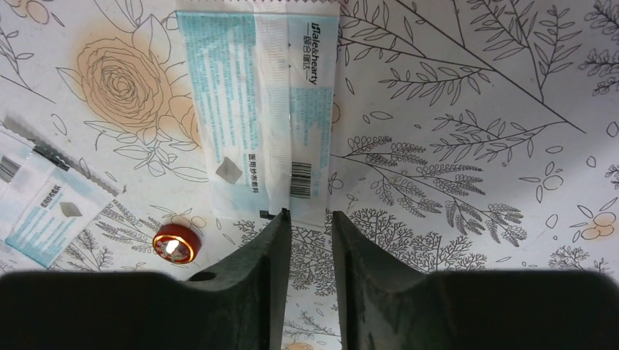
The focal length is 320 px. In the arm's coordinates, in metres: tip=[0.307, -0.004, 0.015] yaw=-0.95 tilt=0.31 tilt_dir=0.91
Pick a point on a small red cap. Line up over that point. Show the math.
Small red cap: pixel (177, 244)
Where the gripper would land: (312, 205)
Offset right in the picture ≈ -0.077 m
Offset up in the picture ≈ -0.031 m
Picture right, in the arm's axes = (cos(yaw), sin(yaw)) = (cos(-0.95), sin(-0.95)) = (0.582, -0.813)
Picture up, in the arm's axes = (-sin(yaw), cos(yaw)) = (0.813, 0.582)
Move = offset right × picture right + offset up × picture up = -0.077 × (0.582, -0.813) + (-0.031) × (0.813, 0.582) = (-0.070, 0.045) m
Goal = tip + move = (0.307, -0.004) + (-0.070, 0.045) = (0.237, 0.041) m
Length of the move = √((-0.070)² + 0.045²) = 0.083 m
Lined up before moving (within 0.02 m)? 0.083 ≥ 0.02, so no
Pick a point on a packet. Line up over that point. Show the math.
Packet: pixel (260, 44)
Where the gripper would land: (312, 205)
Offset right in the picture ≈ -0.019 m
Offset up in the picture ≈ 0.074 m
Picture right, in the arm's axes = (cos(yaw), sin(yaw)) = (cos(-0.95), sin(-0.95)) = (0.582, -0.813)
Picture up, in the arm's axes = (-sin(yaw), cos(yaw)) = (0.813, 0.582)
Move = offset right × picture right + offset up × picture up = -0.019 × (0.582, -0.813) + 0.074 × (0.813, 0.582) = (0.049, 0.059) m
Goal = tip + move = (0.307, -0.004) + (0.049, 0.059) = (0.356, 0.055) m
Length of the move = √(0.049² + 0.059²) = 0.077 m
Lined up before moving (within 0.02 m)? 0.077 ≥ 0.02, so no
